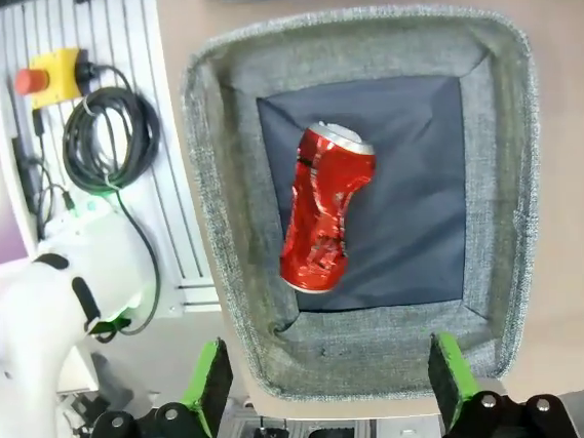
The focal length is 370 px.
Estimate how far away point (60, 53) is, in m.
0.365
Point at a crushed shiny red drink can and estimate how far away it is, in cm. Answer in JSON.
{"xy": [336, 163], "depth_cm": 25.9}
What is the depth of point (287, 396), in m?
0.307
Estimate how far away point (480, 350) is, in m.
0.302
